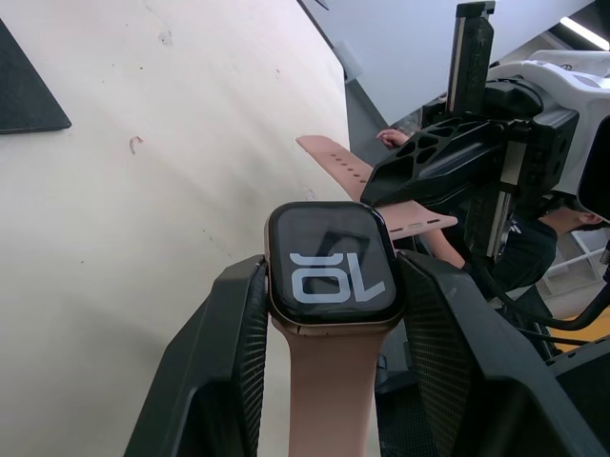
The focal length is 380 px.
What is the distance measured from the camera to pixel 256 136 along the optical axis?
0.293 m

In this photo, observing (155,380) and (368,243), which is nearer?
(155,380)

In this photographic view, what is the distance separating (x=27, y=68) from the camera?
151mm

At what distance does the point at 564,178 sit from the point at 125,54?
0.775 feet

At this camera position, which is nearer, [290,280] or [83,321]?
[290,280]

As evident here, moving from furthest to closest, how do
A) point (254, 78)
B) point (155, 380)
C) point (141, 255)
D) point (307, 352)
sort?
1. point (254, 78)
2. point (141, 255)
3. point (307, 352)
4. point (155, 380)

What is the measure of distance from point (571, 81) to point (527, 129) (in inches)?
1.49

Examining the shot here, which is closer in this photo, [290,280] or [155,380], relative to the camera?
[155,380]

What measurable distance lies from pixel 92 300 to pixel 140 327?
0.020 meters

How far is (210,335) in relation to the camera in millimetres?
65

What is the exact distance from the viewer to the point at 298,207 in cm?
11.0

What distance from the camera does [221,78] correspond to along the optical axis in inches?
11.40

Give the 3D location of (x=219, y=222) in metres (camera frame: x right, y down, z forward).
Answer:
(-0.046, -0.004, 0.210)

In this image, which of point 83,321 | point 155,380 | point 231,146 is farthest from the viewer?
point 231,146

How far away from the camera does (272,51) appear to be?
41.8 centimetres

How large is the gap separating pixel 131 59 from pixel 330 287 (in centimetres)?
19.2

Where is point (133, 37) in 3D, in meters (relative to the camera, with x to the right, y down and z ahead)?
(-0.100, -0.115, 0.223)

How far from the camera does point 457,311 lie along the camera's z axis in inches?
2.62

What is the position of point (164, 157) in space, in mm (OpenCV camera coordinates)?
(-72, -38, 197)

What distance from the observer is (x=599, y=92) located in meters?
0.154

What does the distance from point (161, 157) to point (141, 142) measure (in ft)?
0.040

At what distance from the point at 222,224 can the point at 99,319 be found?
0.091 metres

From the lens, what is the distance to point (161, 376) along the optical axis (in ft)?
0.201
